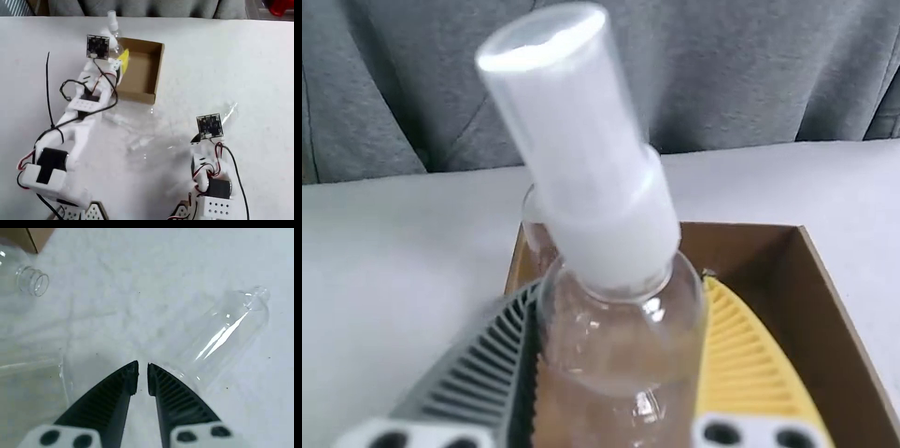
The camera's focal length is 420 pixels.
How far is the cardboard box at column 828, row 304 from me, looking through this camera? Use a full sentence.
The cardboard box at column 828, row 304 has a depth from the camera of 19.2 cm.
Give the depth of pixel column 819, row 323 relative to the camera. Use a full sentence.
Measured from the camera, pixel column 819, row 323 is 19.7 cm away.
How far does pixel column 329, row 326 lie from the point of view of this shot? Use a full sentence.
The distance between the camera and pixel column 329, row 326 comes out to 23.7 cm.
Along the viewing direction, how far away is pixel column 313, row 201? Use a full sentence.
From where the picture was taken, pixel column 313, row 201 is about 31.8 cm away.
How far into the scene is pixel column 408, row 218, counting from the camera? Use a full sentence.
Pixel column 408, row 218 lies at roughly 30.6 cm from the camera.
